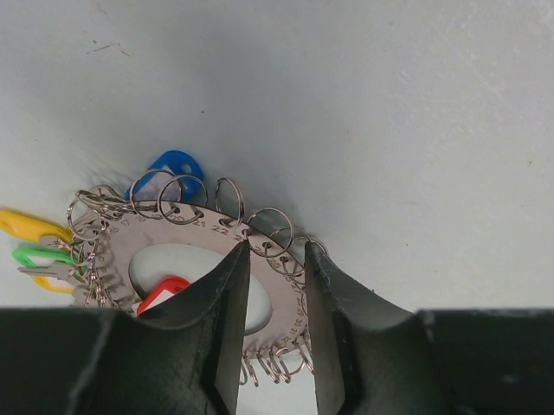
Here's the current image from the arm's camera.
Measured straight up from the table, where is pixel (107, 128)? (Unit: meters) It's 0.000 metres up.
